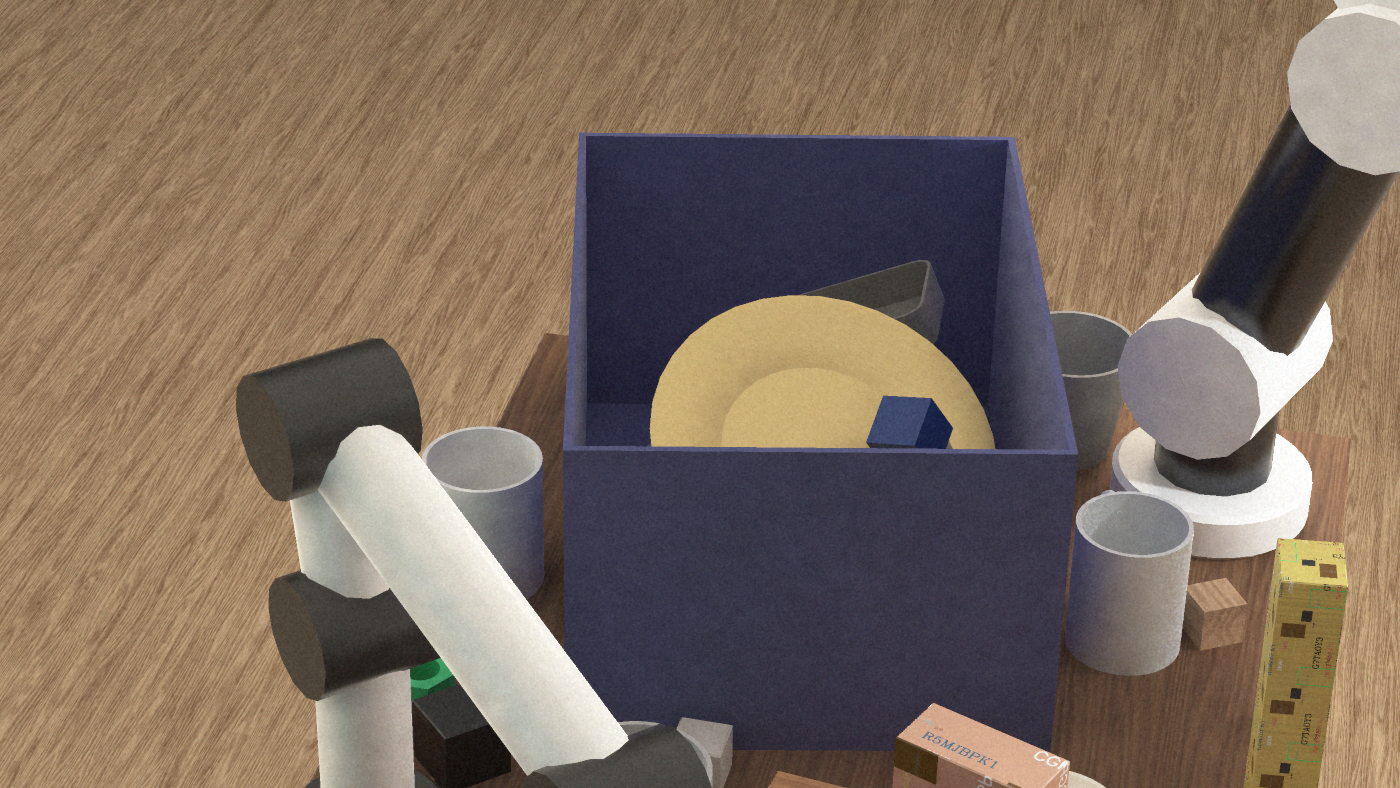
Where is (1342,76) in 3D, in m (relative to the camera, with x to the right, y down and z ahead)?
(0.386, -0.191, 1.909)

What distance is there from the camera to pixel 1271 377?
207.8 cm

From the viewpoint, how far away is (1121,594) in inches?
78.85

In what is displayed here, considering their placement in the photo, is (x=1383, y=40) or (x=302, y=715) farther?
(x=302, y=715)

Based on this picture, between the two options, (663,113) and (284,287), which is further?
(663,113)

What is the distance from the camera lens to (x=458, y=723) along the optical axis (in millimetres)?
1911

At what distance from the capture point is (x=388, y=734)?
1.800 m

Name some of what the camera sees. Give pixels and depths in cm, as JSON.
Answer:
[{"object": "cube", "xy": [456, 740], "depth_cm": 190.5}]

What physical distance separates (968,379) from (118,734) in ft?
3.374

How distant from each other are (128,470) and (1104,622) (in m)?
1.547

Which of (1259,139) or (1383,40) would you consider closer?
(1383,40)

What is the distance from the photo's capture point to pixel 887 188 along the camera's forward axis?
2.205 metres

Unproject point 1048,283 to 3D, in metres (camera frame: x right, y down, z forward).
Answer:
(0.402, -0.128, 3.668)

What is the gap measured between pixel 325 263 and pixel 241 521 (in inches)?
20.90

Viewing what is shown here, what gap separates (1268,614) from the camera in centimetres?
185.5

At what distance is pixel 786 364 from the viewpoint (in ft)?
6.780

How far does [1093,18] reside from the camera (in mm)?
4274

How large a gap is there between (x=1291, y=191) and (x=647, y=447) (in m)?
0.460
